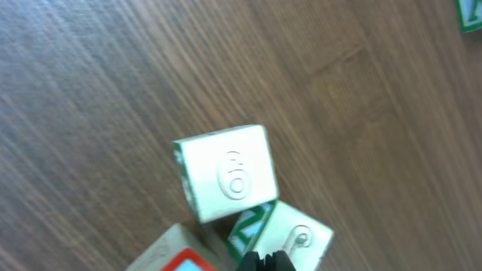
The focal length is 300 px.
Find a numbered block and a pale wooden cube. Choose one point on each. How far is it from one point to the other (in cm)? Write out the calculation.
Numbered block: at (224, 158), depth ≈ 10.3 cm
Pale wooden cube: at (274, 227), depth ≈ 11.2 cm
Offset in the image plane ≈ 3.2 cm
Depth offset = 11.2 - 10.3 = 0.9 cm
Total distance = sqrt(offset in the image plane^2 + depth offset^2) = sqrt(3.2^2 + 0.9^2) = 3.3 cm
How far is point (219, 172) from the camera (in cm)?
10.3
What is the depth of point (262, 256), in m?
0.111
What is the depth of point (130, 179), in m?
0.119
